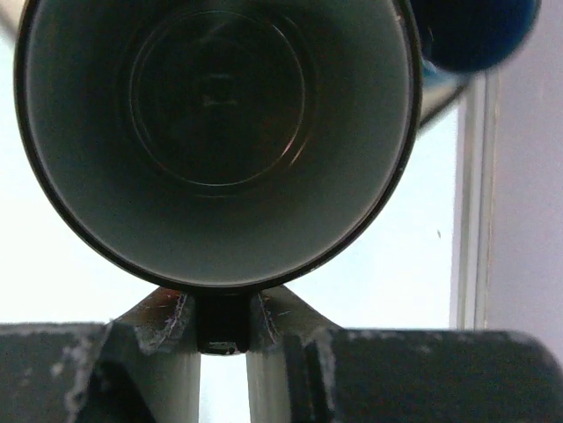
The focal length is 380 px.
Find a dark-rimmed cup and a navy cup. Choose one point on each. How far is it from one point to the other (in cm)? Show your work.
Dark-rimmed cup: pixel (219, 132), depth ≈ 13.2 cm
Navy cup: pixel (476, 31), depth ≈ 23.9 cm
Gap in the image plane ≈ 18.4 cm
Depth gap = 23.9 − 13.2 = 10.7 cm
Distance = √(gap in the image plane² + depth gap²) = √(18.4² + 10.7²) = 21.3 cm
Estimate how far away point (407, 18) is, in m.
0.081
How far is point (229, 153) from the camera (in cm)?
13.3
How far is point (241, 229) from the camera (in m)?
0.112
